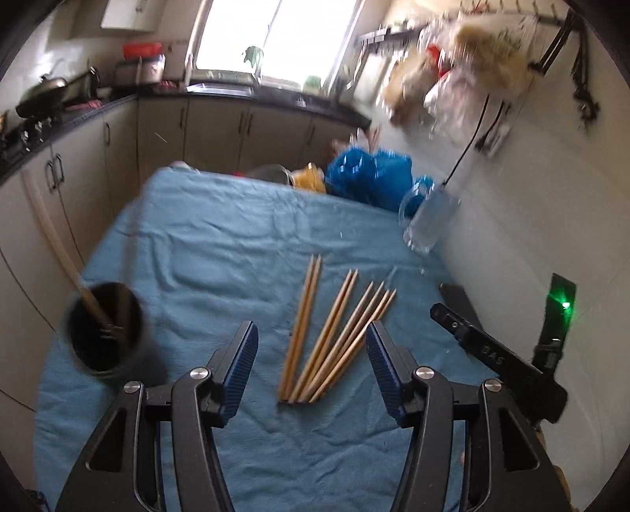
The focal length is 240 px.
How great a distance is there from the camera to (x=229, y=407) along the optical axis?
70 millimetres

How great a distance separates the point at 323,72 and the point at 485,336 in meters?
2.04

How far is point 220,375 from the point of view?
0.245ft

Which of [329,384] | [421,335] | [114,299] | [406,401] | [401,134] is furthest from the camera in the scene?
[401,134]

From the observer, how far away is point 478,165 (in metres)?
0.54

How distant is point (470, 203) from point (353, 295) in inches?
19.83

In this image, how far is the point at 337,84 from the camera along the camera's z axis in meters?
1.43

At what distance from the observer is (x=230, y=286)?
31.0cm

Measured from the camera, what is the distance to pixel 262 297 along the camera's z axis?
1.030 feet

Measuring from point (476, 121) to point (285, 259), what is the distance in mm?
695

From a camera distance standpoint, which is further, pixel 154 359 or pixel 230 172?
pixel 230 172

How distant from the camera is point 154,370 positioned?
0.20 metres

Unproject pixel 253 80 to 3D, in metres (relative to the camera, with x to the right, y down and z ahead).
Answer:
(-0.405, -1.244, 1.264)

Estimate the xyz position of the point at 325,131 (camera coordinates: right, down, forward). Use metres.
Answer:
(0.073, -0.778, 1.280)

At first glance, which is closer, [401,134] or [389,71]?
[401,134]

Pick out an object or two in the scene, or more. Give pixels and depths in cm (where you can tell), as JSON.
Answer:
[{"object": "dark metal holder", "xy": [103, 331]}, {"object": "clear glass mug", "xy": [429, 221]}, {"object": "blue cloth", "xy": [221, 236], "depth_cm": 36.8}]

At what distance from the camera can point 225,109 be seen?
3.608 feet

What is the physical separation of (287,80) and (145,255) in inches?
73.36
